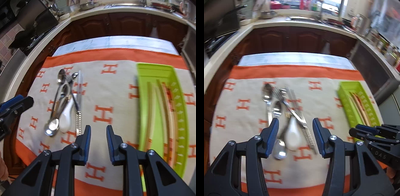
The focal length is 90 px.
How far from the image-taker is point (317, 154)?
21.9 cm

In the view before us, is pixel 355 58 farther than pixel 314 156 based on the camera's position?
Yes

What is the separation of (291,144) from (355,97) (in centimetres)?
30.6

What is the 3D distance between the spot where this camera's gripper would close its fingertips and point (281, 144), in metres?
0.131

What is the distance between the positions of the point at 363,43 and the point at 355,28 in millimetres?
427

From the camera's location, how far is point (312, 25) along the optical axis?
64.9cm

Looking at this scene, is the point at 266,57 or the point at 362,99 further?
the point at 266,57

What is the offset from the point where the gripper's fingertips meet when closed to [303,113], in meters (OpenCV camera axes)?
(0.012, 0.016, 0.152)

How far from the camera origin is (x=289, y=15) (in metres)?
0.879

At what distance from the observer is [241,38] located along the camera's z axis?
42.9 centimetres

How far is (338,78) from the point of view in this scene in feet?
1.303

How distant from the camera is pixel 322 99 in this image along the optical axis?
1.049 feet

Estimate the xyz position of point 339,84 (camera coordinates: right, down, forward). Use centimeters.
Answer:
(14.0, -4.7, 32.4)

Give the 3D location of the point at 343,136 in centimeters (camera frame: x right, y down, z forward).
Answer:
(13.4, 12.2, 25.6)

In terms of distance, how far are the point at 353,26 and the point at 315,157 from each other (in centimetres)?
144.1

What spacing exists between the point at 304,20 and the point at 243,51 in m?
0.710

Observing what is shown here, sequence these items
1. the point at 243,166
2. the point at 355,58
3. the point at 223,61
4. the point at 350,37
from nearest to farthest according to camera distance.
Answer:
the point at 243,166 < the point at 223,61 < the point at 350,37 < the point at 355,58

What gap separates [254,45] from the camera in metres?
0.713

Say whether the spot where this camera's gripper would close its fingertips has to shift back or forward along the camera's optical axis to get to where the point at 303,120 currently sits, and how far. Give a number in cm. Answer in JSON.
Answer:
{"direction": "forward", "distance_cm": 13.8}

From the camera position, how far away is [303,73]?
37.8 centimetres

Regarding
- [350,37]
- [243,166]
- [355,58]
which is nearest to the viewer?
[243,166]

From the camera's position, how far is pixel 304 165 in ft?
0.651

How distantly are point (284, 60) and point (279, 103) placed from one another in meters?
0.248

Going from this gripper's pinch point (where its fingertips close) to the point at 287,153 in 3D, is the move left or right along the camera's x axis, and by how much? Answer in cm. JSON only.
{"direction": "left", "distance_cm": 2.6}

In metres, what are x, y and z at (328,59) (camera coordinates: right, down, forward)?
(0.152, -0.216, 0.484)

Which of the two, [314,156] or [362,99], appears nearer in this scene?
[314,156]

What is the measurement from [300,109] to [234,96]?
243mm
